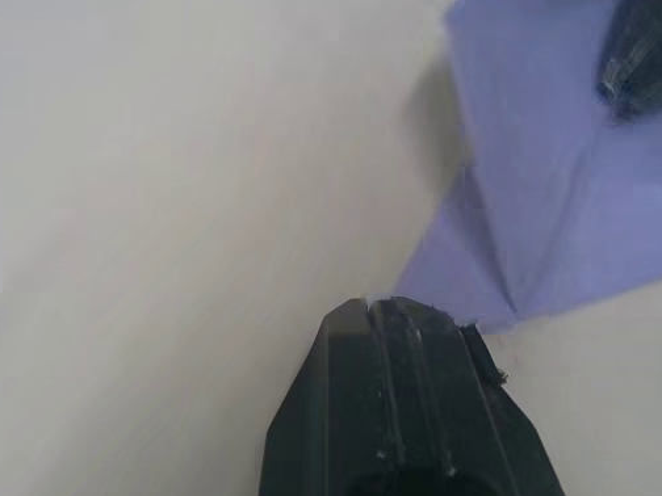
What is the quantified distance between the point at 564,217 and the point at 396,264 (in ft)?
0.114

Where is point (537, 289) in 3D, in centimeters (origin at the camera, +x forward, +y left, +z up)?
(9.6, -3.9, -0.8)

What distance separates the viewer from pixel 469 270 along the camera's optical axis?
0.098 meters

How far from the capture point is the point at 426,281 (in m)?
0.098

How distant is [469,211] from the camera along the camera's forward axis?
0.103 metres

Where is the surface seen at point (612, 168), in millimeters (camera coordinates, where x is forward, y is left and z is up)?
(107, -59, 17)

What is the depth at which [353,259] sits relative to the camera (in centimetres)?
10.5

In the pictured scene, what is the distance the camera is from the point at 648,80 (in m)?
0.107

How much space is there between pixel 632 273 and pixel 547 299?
0.059 feet

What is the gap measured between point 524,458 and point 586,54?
0.092 metres

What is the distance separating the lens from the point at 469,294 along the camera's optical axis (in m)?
0.096

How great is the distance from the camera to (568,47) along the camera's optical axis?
11.2 centimetres

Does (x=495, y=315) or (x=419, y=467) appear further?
(x=495, y=315)

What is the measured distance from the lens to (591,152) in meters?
0.108

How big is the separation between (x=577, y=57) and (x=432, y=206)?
46mm

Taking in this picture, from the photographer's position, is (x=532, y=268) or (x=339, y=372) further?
(x=532, y=268)

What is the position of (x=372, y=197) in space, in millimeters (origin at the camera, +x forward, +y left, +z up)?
(113, -9, 11)

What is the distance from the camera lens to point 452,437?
57 mm

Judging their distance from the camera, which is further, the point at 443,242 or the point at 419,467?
the point at 443,242
